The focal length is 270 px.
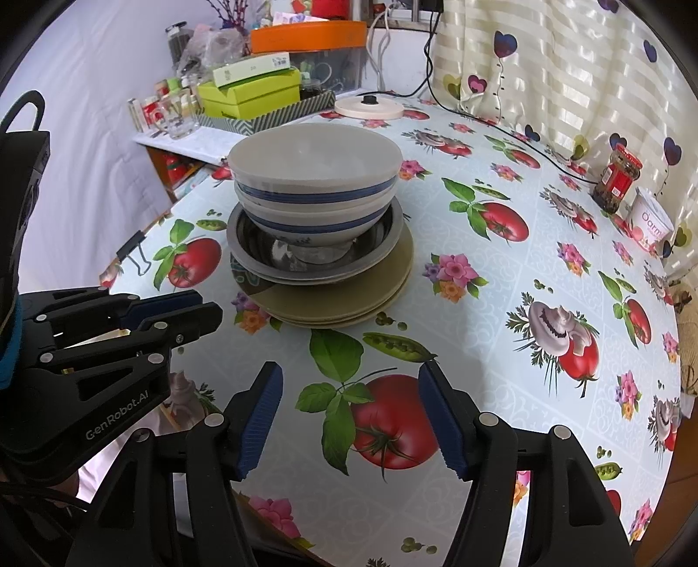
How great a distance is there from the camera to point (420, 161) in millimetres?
336

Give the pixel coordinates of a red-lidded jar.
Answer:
(617, 179)

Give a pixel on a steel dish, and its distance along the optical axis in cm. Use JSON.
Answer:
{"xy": [375, 253], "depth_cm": 16.2}

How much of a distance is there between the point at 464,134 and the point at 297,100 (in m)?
0.347

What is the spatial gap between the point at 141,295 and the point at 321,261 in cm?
20.8

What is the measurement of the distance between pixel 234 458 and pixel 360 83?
0.829m

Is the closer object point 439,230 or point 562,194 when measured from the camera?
point 439,230

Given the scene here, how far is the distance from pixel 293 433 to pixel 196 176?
0.905 meters

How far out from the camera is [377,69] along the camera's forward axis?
0.527 meters

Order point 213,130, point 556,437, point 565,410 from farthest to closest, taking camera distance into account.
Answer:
point 213,130
point 565,410
point 556,437

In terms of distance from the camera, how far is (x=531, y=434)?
0.067 metres

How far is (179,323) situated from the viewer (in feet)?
0.385

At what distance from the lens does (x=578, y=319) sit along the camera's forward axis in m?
0.198

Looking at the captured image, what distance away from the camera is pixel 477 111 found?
1.560ft

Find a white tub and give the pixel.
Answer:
(652, 218)

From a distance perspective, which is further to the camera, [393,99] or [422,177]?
[393,99]

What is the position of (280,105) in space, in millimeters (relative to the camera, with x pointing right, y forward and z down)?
(-138, 434, -390)

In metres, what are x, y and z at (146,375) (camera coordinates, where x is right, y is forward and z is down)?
(-0.072, 0.073, 0.028)

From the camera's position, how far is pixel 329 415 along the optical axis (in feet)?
0.556

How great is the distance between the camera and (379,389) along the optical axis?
7.02 inches
